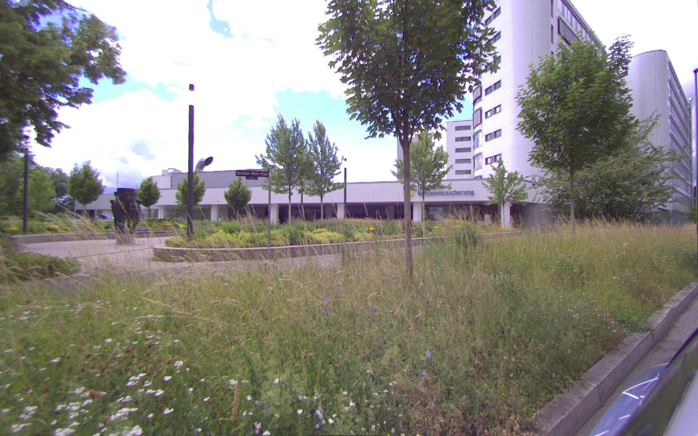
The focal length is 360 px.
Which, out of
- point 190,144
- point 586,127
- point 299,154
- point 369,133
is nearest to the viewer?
point 369,133

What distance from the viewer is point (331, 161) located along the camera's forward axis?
2387 cm

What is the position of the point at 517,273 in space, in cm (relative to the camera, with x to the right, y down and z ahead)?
(294, 97, 614)

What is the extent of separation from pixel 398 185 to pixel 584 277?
123 feet

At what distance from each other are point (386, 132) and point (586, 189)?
16.4m

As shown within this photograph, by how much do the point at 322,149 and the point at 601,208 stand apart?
15.8 meters

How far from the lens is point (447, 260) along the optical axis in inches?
272

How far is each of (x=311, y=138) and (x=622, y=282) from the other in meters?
19.3

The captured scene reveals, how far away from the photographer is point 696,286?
7.51 m

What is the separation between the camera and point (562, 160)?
476 inches

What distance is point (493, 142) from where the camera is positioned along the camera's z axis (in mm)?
50730

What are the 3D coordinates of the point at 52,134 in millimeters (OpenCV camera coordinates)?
(-8915, -2320, 11026)

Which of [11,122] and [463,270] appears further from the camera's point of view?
[11,122]

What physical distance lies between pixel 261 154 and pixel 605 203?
18177mm

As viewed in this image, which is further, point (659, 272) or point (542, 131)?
point (542, 131)

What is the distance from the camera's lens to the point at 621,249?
7582 millimetres

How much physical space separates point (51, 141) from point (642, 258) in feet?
51.9

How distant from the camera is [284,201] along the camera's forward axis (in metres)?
48.2

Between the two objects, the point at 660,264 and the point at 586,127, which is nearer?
the point at 660,264

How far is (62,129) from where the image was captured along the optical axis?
11.6 m

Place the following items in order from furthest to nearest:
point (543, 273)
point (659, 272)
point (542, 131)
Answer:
1. point (542, 131)
2. point (659, 272)
3. point (543, 273)

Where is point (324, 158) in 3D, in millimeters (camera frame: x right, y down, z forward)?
(-1238, -3409, 22970)

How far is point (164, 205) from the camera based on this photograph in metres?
56.3
